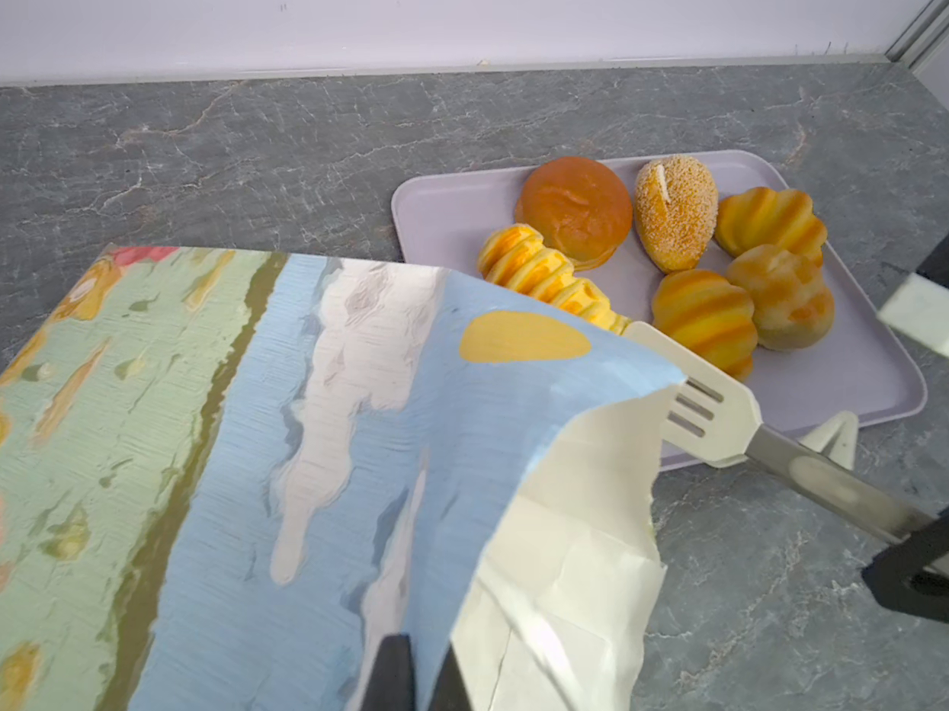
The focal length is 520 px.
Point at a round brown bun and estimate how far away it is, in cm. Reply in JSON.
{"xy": [575, 206], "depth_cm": 39.8}
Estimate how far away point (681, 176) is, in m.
0.418
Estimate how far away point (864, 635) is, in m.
0.321
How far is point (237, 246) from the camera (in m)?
0.407
